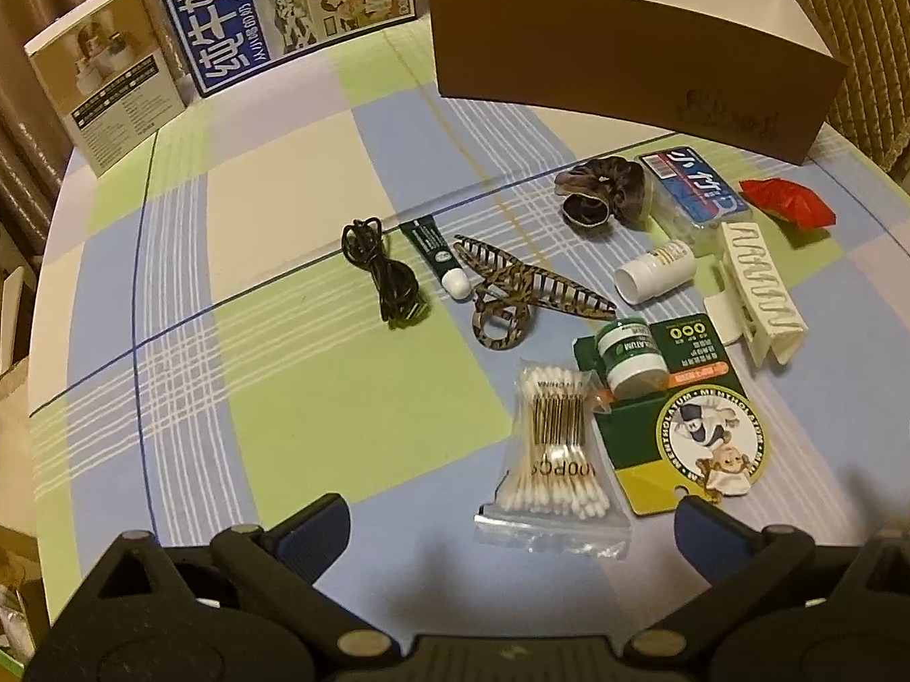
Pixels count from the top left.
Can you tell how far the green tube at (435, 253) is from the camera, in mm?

317 mm.

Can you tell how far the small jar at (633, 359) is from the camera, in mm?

252 mm.

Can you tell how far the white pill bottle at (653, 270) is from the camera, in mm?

288 mm.

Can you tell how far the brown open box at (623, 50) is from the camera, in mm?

337 mm.

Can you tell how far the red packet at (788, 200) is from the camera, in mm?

318 mm.

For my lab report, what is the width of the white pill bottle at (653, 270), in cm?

2.8 cm.

